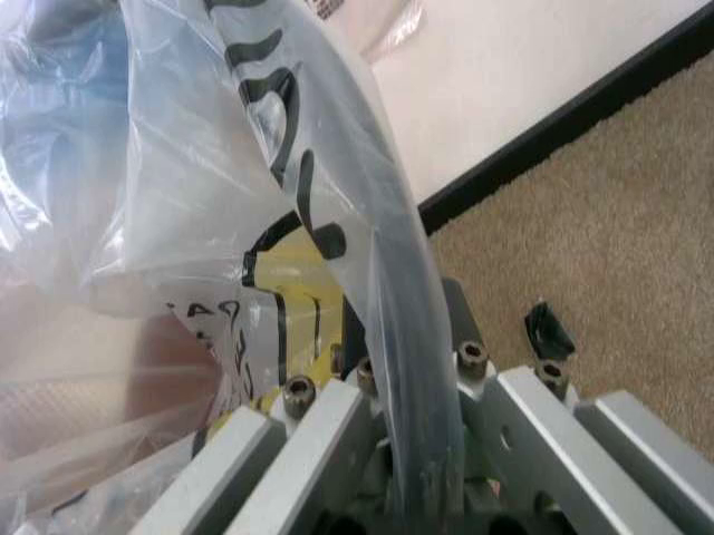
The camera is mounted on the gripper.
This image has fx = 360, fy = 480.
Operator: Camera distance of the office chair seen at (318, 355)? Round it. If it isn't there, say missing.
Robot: missing
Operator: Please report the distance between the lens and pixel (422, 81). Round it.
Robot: about 41 centimetres
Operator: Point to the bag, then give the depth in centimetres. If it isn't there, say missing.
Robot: (223, 223), 14 centimetres
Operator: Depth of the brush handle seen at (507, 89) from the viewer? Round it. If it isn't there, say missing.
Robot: missing
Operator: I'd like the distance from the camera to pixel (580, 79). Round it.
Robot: about 43 centimetres
